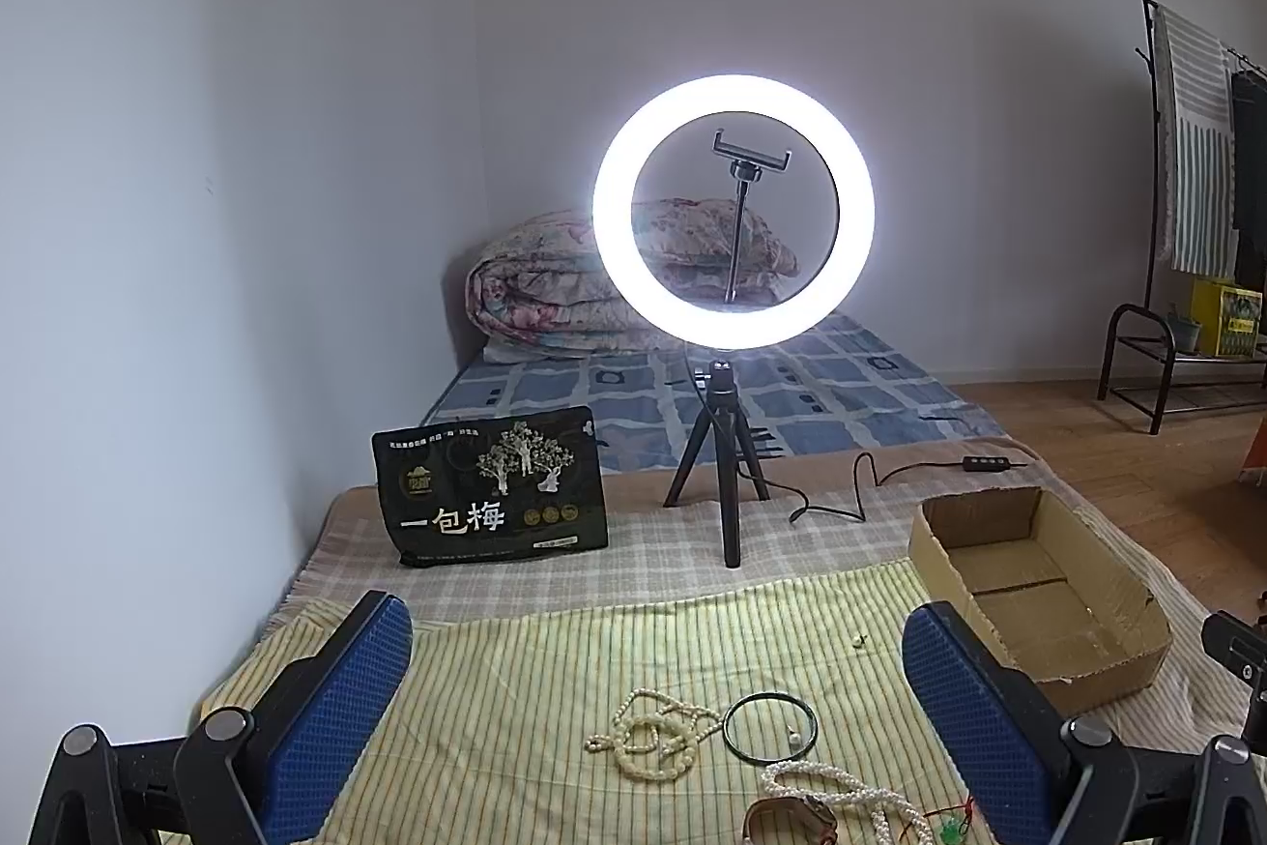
Please work out how wide the black snack bag is. I need it in millimetres. No need to be exact. Reply in plain English.
Close to 150 mm.
Based on this photo, what's the distance between the yellow striped cloth at (x=504, y=837) and the tripod at (x=732, y=441), in millimetres? No need to be exact. Reply in plain English.
Around 424 mm.
When you look at this picture and think about how far things are from the camera, which would you say is nearer, the red-brown leather watch or the tiny earring? Reply in plain English.
The red-brown leather watch is the nearer one.
Which has the larger distance to the camera, the yellow striped cloth or the tripod? Reply in plain English.
My answer is the tripod.
I want to know how far the black snack bag is from the camera. I need it in millimetres. No need to be exact. Reply in plain English.
596 mm.
If I drew a straight line from the black snack bag at (x=490, y=489) to the red-brown leather watch at (x=790, y=837), how long would it be, in millimetres? No need to be exact. Reply in plain English.
My estimate is 432 mm.
